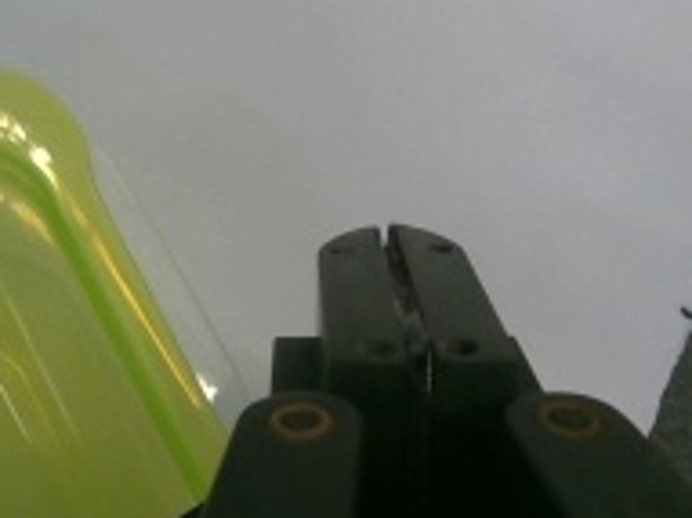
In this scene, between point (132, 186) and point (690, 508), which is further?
point (132, 186)

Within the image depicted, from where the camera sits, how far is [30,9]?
0.17 meters

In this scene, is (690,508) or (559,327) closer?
(690,508)

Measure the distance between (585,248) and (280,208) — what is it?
73 millimetres

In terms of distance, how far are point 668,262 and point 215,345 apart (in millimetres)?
110

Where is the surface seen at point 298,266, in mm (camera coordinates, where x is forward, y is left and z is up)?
(175, 11, -2)

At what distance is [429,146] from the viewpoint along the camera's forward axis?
0.610 feet

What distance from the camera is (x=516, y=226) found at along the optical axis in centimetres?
18.6

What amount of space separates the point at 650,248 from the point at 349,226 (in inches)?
2.90

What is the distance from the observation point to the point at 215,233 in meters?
0.17

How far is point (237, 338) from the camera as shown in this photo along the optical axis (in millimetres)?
168

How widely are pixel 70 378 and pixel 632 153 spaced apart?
141mm

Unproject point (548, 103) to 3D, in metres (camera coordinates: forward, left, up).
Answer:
(0.194, -0.049, 0.038)

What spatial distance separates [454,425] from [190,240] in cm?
10.5

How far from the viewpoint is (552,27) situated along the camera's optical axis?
199mm

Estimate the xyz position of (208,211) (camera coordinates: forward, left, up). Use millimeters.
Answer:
(173, 30, 10)

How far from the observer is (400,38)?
0.624ft

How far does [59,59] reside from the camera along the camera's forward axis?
174mm

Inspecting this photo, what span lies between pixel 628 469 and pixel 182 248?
0.12 metres

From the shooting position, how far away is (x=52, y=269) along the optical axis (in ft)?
0.53
